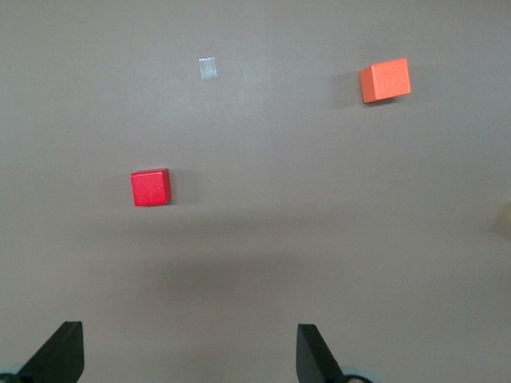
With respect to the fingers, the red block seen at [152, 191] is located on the left.
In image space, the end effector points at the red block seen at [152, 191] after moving up.
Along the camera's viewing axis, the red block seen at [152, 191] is 53.5 cm out.
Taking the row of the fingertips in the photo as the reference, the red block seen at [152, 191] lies above it.
